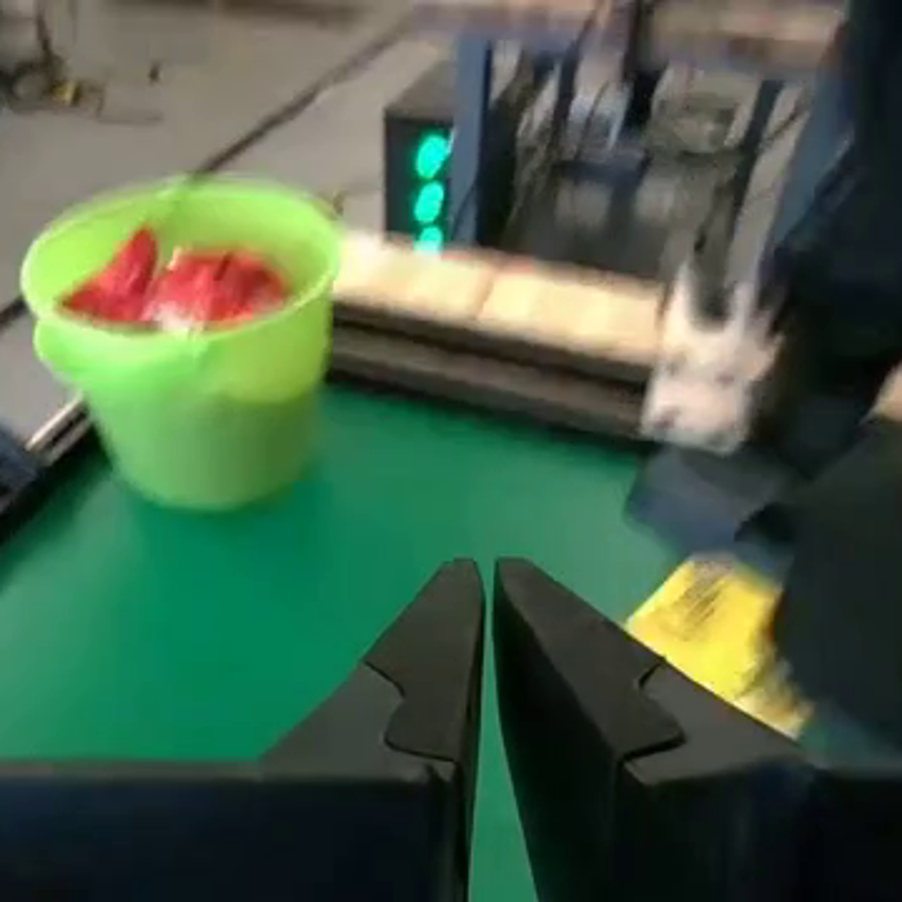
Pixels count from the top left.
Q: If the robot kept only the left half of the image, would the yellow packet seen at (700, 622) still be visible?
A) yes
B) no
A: B
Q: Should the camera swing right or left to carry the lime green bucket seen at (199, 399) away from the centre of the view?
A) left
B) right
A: B
